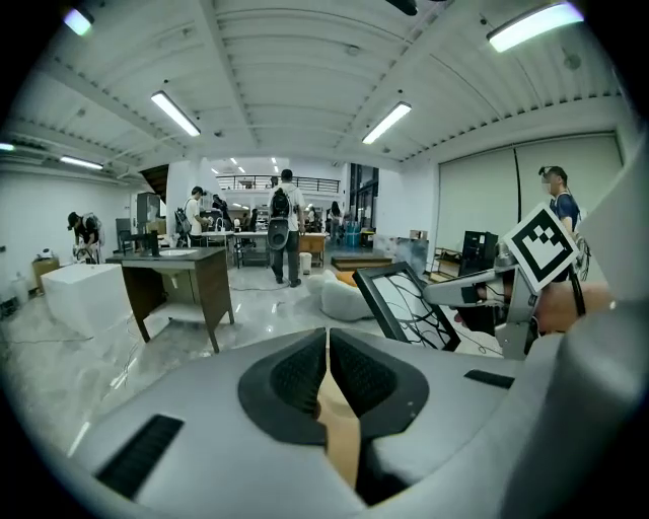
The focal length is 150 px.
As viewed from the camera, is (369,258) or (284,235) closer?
(284,235)

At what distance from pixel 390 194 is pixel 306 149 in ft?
9.173

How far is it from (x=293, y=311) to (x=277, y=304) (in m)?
0.267

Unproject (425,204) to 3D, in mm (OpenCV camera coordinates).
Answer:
(2388, -1227, 3201)

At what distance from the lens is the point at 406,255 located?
327.3 centimetres

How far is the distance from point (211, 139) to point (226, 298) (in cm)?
345.1

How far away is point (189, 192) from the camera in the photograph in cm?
266.9

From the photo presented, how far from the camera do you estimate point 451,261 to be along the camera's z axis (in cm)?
259.3

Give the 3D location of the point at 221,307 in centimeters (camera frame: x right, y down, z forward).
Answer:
(-88.7, 44.8, 111.8)

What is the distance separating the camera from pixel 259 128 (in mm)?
2347

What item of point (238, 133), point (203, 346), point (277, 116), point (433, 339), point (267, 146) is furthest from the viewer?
point (267, 146)

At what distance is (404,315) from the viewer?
0.173 m

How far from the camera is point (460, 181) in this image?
2382 mm

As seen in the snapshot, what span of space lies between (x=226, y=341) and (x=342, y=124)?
362.7cm

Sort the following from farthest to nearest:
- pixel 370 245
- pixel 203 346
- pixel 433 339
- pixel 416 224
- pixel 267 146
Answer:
pixel 370 245
pixel 416 224
pixel 267 146
pixel 203 346
pixel 433 339

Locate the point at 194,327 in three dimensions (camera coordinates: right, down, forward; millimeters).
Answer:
(-1301, 721, 1150)

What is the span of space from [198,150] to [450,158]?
5598 mm

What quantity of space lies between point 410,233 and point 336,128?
3034 millimetres

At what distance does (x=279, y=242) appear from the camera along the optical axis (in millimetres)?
2096

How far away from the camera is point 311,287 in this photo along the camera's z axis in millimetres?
1641

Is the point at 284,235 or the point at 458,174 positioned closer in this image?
the point at 284,235

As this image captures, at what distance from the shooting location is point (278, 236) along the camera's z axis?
211.0 cm

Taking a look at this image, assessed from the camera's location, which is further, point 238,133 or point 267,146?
point 267,146
